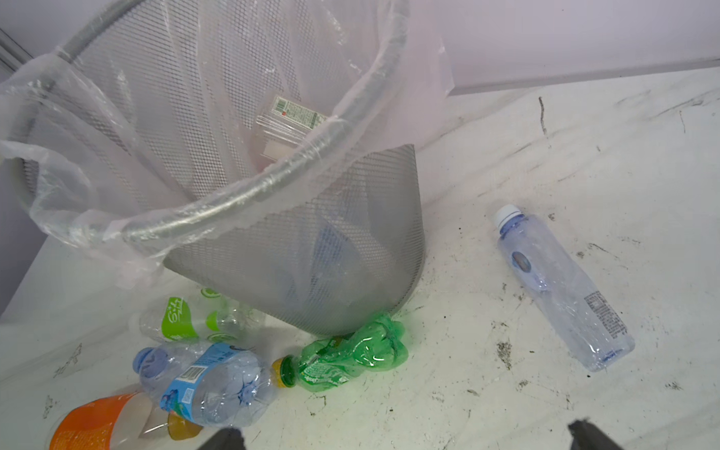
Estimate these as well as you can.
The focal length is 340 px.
What's the range from the camera to the bin at pixel (342, 246)? Give it in inches. Maybe 9.8 inches.
Say the depth of the spot at (190, 296). Give it in inches. It's about 17.2 inches away.
What's the range from the camera to the spot at (150, 45)? Give it in inches. 12.7 inches or so.
For this image, determine the depth of the spot at (102, 389). Give it in inches. I'd say 18.9 inches.
Let me know whether the spot at (319, 263) is farther from the camera than 5 inches. Reply YES or NO. YES
What depth does the camera see the spot at (141, 323) at? Give it in inches. 17.9 inches, roughly.
how far away is the spot at (102, 389) from the bin at pixel (342, 246)
Give it in inches. Estimated: 17.2 inches.
Find the distance between the spot at (319, 263) and the spot at (518, 289). Give it in inches. It comes to 9.9 inches.
